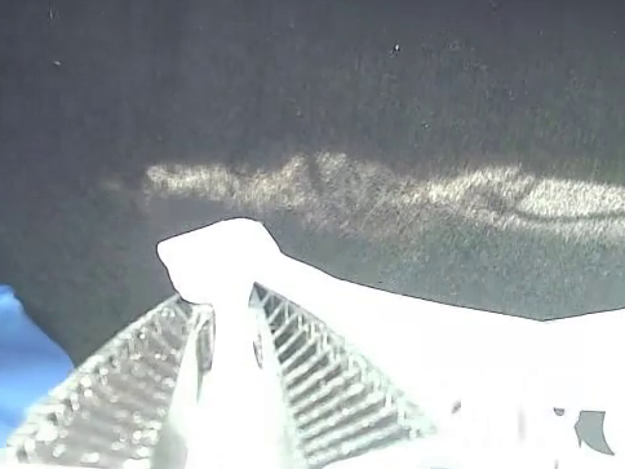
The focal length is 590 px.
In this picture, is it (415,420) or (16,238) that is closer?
(415,420)

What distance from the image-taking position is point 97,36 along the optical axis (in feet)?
0.767

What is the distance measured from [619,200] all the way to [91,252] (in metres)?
0.215

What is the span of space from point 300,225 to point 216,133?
0.051 metres

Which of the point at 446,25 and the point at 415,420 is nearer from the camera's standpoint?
the point at 415,420

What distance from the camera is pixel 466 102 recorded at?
0.241 meters

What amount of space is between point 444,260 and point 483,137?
2.06 inches

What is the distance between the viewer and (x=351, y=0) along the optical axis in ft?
0.781

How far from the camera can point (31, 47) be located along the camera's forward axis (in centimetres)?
23.3

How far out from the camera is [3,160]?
0.233 m

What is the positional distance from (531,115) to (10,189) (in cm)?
21.3

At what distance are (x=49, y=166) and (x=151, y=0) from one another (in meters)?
0.079

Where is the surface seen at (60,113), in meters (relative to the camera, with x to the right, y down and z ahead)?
(-0.103, -0.049, 0.233)

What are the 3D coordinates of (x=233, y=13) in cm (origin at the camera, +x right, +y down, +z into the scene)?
(-3.2, -9.0, 23.6)

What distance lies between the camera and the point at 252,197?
23.7 centimetres

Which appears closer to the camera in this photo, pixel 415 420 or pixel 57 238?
pixel 415 420

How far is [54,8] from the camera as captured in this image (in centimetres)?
23.3

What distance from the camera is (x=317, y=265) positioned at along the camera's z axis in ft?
0.783

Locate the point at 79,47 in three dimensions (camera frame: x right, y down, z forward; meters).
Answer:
(-0.095, -0.076, 0.234)

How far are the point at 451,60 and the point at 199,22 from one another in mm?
104

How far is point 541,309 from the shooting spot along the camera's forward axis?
0.243 m
